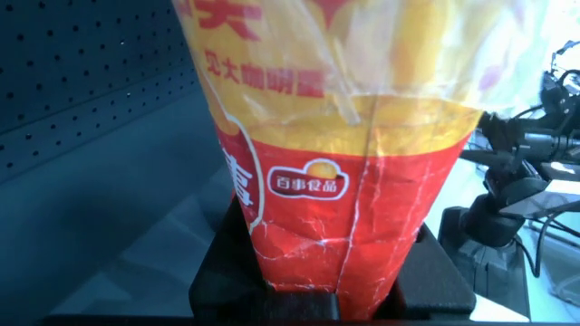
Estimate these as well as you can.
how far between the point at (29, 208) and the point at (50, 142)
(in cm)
7.0 cm.
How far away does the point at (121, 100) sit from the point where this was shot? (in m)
0.355 m.
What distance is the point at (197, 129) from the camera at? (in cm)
42.9 cm.
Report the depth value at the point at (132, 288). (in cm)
25.5 cm.
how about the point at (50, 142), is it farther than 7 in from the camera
Yes.
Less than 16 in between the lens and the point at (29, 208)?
Yes.
